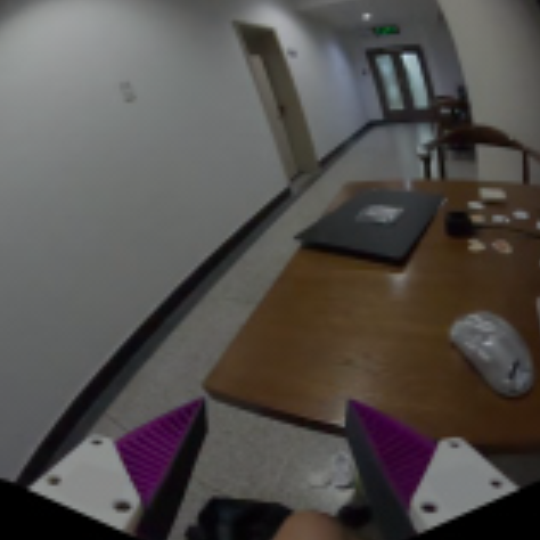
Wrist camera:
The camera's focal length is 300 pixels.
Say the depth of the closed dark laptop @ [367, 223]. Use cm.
58.3 cm

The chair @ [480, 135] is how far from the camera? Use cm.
105.8 cm

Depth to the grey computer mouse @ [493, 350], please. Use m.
0.234 m

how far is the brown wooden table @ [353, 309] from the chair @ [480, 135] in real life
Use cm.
132.9 cm

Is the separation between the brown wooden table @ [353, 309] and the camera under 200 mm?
no

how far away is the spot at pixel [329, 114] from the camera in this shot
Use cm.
435.3 cm

